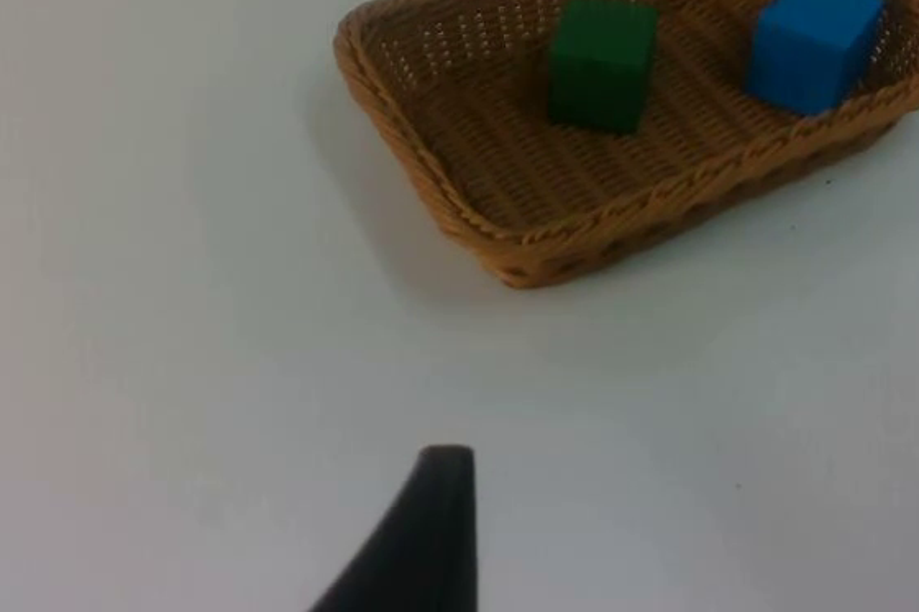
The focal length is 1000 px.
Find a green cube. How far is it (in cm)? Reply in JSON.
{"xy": [603, 46], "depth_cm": 50.6}
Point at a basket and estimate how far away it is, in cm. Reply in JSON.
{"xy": [442, 58], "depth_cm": 55.4}
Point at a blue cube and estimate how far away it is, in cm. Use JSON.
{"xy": [814, 36], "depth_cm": 50.5}
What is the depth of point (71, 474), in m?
0.431
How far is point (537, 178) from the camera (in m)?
0.518
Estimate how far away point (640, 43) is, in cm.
50.7
